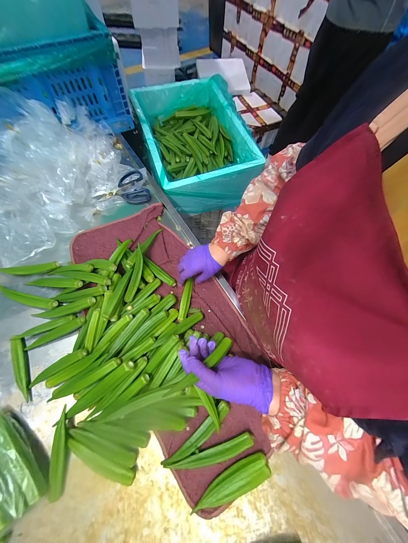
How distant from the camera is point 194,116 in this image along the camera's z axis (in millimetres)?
819

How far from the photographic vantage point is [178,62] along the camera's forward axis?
1867 mm

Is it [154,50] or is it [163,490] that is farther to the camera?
[154,50]

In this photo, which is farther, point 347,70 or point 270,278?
point 347,70

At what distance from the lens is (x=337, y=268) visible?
0.574ft

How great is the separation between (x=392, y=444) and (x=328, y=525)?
37.2cm

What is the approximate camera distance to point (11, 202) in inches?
19.07

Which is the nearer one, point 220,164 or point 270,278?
point 270,278

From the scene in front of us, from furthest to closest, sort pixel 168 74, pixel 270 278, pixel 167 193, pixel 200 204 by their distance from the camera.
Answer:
pixel 168 74 → pixel 200 204 → pixel 167 193 → pixel 270 278

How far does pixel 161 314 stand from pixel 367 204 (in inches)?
14.84

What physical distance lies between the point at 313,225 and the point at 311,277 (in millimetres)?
55

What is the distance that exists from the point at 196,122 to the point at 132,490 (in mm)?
1127

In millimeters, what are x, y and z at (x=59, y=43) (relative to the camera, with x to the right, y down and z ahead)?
(-322, -508, 428)

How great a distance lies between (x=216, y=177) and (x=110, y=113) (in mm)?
375

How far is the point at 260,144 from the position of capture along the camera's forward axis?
5.554ft

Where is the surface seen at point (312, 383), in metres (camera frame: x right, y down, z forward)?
(0.110, 0.114, 0.195)

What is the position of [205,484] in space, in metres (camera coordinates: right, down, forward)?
(0.002, 0.380, 0.342)

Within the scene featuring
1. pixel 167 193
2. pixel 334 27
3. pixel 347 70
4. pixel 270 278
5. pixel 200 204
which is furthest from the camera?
pixel 347 70

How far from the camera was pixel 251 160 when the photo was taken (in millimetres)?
671

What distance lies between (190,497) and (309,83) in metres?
1.770

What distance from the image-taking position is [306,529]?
12.94 inches

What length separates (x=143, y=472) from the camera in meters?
0.350

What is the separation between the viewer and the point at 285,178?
34.2 centimetres
